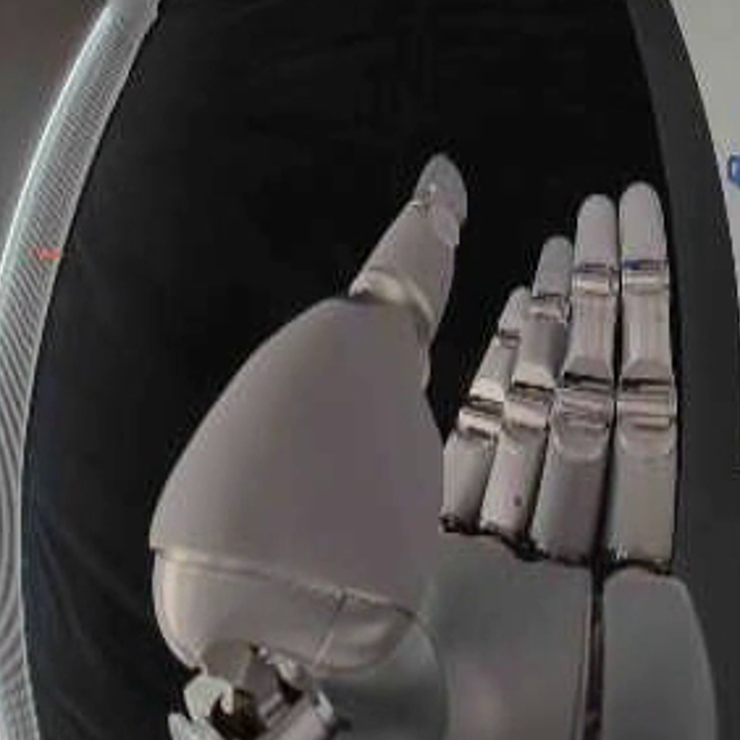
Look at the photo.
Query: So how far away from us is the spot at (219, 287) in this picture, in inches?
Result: 30.0 in
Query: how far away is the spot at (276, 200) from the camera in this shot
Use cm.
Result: 77.1 cm
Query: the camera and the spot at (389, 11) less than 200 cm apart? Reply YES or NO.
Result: YES
